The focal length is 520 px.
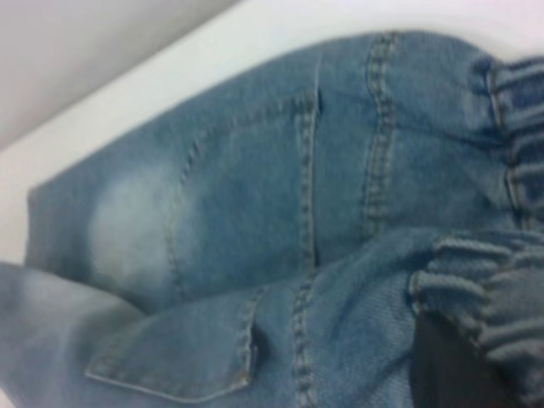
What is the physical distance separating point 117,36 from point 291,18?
0.204 m

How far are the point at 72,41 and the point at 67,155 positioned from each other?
0.107 metres

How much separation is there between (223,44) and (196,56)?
0.029 metres

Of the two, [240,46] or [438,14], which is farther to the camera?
[240,46]

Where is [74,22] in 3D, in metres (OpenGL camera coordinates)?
(-0.159, 0.154, -0.431)

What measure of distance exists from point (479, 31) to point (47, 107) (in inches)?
18.66

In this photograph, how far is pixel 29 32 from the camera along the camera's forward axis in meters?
0.444

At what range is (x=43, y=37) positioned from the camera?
0.450 m

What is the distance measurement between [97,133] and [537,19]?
1.192 ft

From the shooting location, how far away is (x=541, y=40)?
0.199m

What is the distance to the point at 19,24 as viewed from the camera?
43.4cm

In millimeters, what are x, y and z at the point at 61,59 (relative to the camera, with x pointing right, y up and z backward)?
(-188, 136, -478)

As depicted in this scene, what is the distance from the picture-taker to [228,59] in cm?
34.0

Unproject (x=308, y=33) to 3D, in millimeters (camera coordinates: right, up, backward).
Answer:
(23, 98, -290)

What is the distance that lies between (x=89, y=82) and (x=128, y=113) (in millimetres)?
113

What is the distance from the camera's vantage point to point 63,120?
1.700 feet

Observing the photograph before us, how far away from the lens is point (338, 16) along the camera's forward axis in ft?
0.904

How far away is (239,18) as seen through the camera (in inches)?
13.33

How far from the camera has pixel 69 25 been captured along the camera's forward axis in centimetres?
43.4
